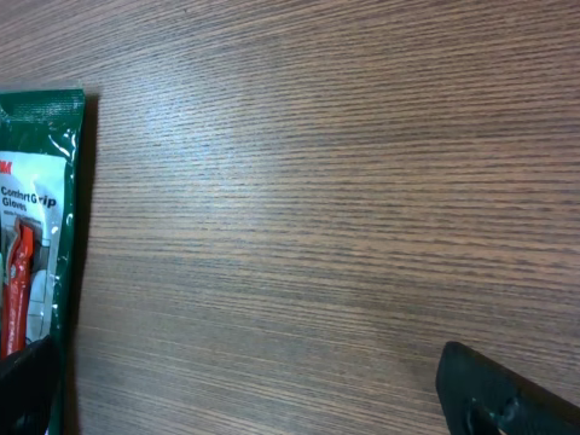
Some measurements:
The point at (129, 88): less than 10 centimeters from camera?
No

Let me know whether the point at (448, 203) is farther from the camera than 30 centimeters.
No

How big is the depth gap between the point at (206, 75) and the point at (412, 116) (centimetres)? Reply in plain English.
2.9 centimeters, approximately.

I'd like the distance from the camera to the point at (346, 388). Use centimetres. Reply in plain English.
About 17.4 centimeters.

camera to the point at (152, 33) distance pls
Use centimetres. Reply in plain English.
Its depth is about 19.5 centimeters.

